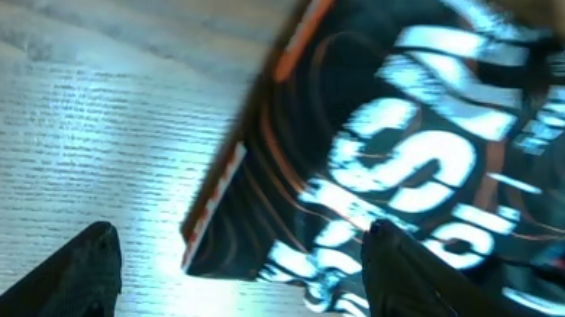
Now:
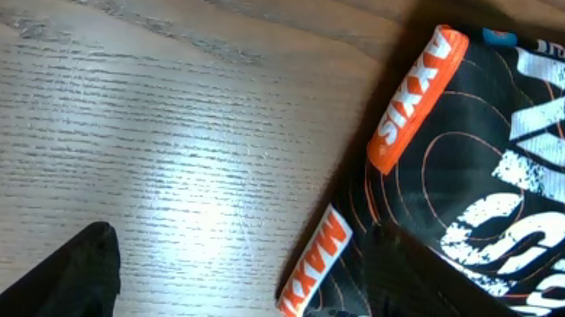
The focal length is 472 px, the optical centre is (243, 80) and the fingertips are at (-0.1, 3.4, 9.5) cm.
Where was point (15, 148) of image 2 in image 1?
[22, 163]
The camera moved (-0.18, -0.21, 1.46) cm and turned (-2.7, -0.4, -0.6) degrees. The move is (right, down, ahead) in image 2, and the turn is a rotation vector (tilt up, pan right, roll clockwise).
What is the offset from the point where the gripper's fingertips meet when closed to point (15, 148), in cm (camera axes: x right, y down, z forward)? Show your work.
Match in image 1: (22, 163)
Lens distortion: small
Corrected for the turn = (22, 163) rotated by (2.7, 0.4, 0.6) degrees = (27, 138)
Shift in x = 27 − 15 = 12 px
Pixels from centre = 27 − 243 = -216 px
Depth = (focal length × move right − pixels from centre × move ahead) / shift = (472 × (-0.18) − (-216) × 1.46) / 12 = (-84.96 − (-315.36)) / 12 = 230.4 / 12 = 19.2 cm
Right of the camera = (x − centre x) × depth / focal length = (15 − 243) × 19.2 / 472 = -9.3 cm
Down from the camera = (y − centre y) × depth / focal length = (148 − 80) × 19.2 / 472 = 2.8 cm
From the fingertips = (right, down, depth) − fingertips = (-9.3, 2.8, 19.2) − (-0.1, 3.4, 9.5) = (-9.2, -0.6, 9.7) cm
If I closed now, would that point be between the fingertips? no
